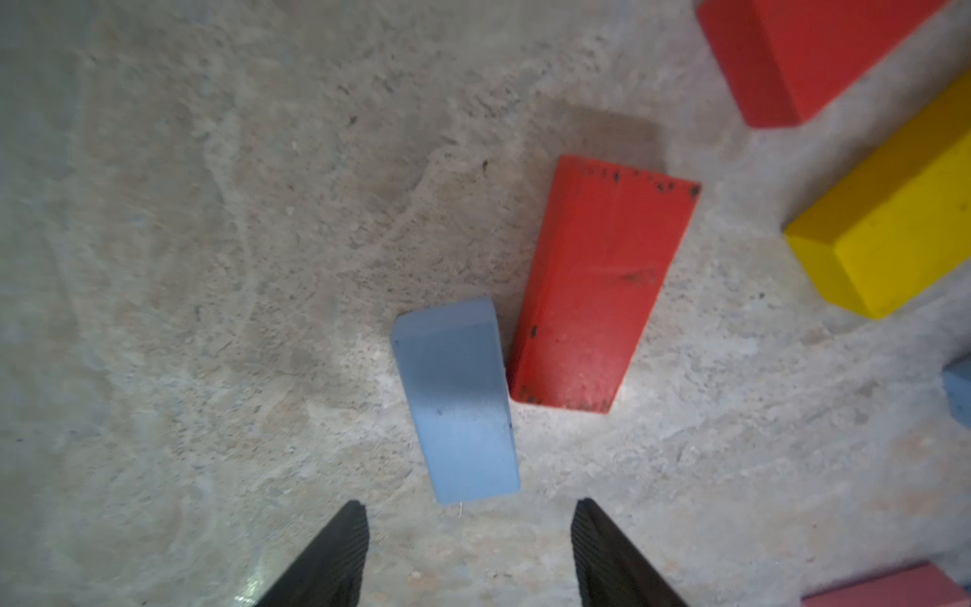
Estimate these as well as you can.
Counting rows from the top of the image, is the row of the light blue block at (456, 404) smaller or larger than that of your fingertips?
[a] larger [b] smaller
b
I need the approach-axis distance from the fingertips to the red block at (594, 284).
1.3cm
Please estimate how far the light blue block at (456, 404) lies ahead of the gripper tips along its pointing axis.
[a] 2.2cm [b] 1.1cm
b
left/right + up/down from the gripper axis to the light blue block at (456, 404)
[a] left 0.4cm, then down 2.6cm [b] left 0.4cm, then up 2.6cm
b
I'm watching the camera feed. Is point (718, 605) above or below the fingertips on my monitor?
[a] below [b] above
a
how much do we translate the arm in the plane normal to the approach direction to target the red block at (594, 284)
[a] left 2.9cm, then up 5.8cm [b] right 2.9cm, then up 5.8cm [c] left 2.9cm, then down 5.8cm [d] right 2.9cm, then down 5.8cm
b
